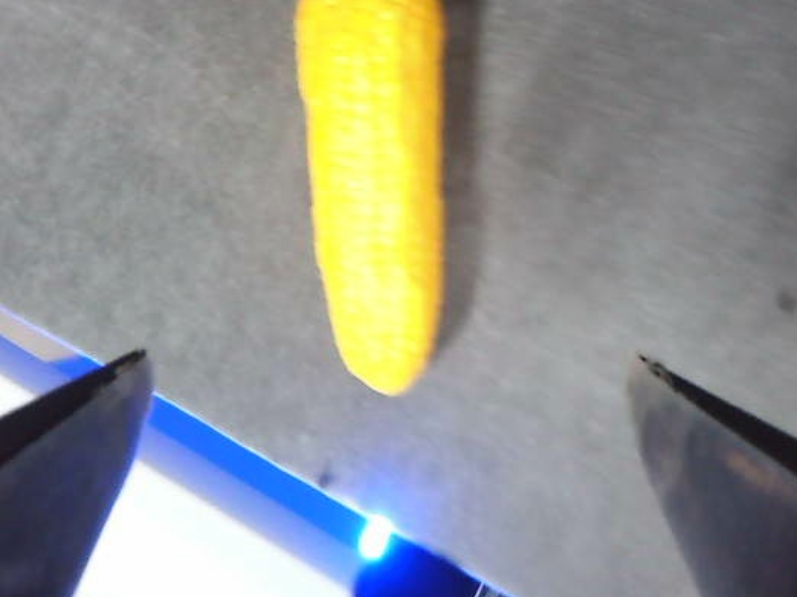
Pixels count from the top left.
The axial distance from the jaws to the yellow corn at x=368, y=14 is 10.1 cm.
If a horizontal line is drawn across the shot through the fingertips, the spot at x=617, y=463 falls below it.
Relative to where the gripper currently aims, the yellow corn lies 1.0 cm left and 6.1 cm up.
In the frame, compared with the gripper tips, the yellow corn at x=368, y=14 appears higher.
